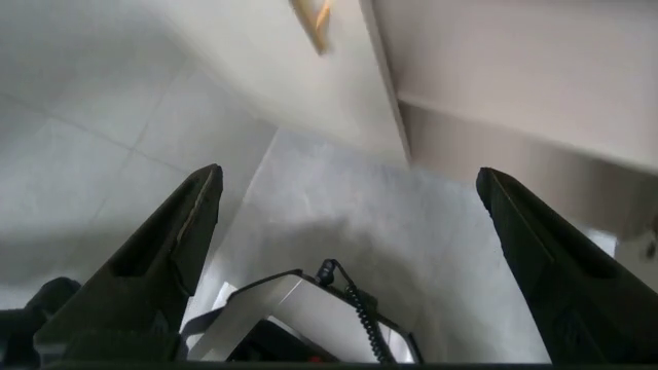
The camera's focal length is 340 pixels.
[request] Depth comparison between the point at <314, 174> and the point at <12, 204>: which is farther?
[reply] the point at <314, 174>
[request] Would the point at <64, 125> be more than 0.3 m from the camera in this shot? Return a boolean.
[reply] true
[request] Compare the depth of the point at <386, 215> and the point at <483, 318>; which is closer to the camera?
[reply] the point at <483, 318>
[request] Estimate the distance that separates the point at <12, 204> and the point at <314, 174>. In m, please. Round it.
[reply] about 0.60 m
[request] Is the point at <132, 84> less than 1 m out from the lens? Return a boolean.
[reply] true
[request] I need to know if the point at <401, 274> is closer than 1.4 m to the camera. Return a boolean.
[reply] true
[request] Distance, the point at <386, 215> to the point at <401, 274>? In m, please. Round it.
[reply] about 0.15 m
